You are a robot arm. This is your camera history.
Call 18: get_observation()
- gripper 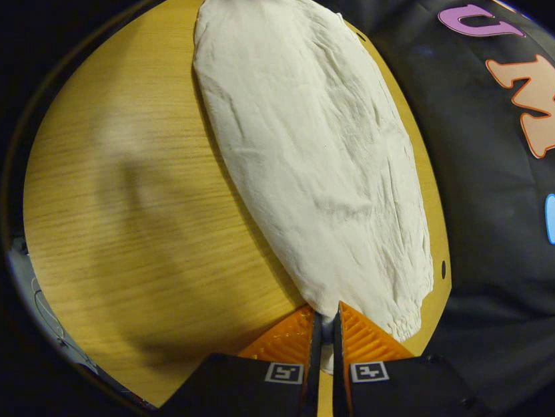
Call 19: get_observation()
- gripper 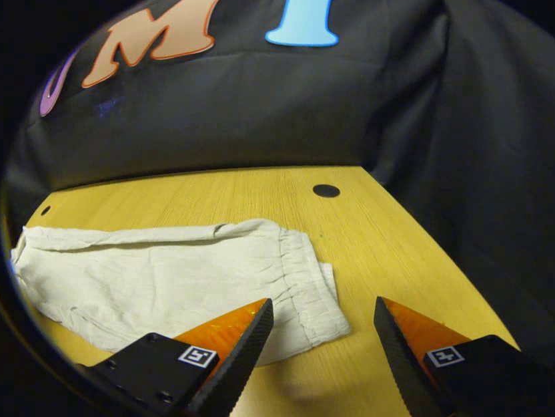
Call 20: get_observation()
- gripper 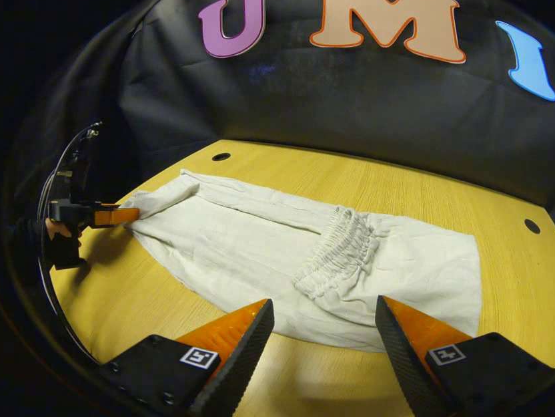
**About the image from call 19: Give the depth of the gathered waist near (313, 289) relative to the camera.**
18.9 cm.

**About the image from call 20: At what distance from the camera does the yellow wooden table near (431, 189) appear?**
39.2 cm.

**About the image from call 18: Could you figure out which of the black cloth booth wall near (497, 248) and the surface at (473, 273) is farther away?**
The surface at (473, 273).

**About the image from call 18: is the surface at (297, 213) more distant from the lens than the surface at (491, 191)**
No.

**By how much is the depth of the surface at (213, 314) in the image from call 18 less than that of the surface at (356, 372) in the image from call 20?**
5.4 cm.

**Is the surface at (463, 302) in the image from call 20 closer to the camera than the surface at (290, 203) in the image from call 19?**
Yes.

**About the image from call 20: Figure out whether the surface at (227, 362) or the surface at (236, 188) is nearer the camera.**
The surface at (227, 362).

